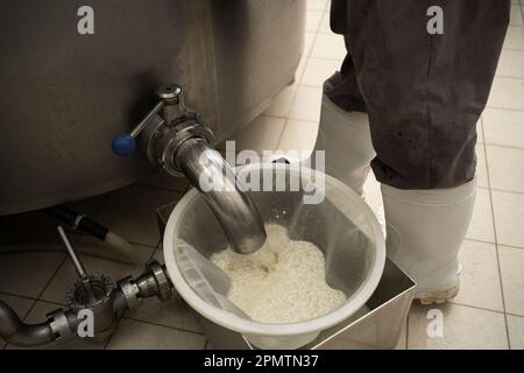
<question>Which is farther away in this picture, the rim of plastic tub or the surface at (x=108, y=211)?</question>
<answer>surface at (x=108, y=211)</answer>
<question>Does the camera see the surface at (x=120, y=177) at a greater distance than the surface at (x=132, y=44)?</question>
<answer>Yes</answer>
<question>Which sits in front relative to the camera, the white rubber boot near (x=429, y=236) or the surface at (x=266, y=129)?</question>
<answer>white rubber boot near (x=429, y=236)</answer>
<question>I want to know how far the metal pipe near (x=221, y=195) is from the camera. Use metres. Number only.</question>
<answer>1.48</answer>
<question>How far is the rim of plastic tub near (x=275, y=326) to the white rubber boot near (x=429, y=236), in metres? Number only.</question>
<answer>0.42</answer>
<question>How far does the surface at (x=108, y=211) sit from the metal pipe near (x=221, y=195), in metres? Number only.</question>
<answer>0.62</answer>
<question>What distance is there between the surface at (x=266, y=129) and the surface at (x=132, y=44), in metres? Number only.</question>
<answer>0.83</answer>
